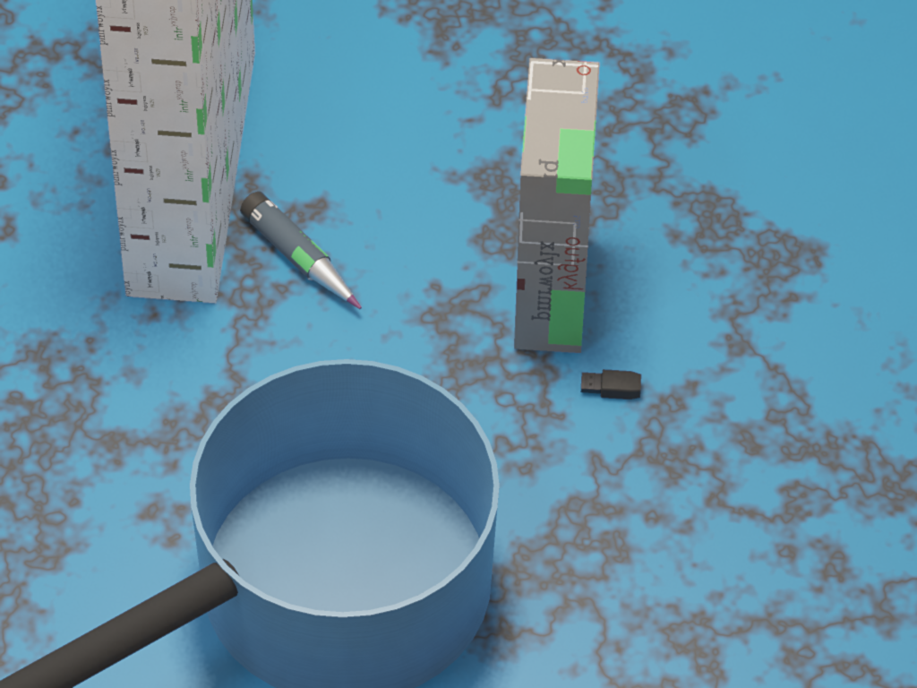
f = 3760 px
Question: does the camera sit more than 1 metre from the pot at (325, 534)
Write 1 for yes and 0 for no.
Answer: 1

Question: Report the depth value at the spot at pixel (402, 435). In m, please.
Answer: Approximately 2.16 metres

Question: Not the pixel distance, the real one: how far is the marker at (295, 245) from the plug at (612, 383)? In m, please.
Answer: Approximately 0.21 metres

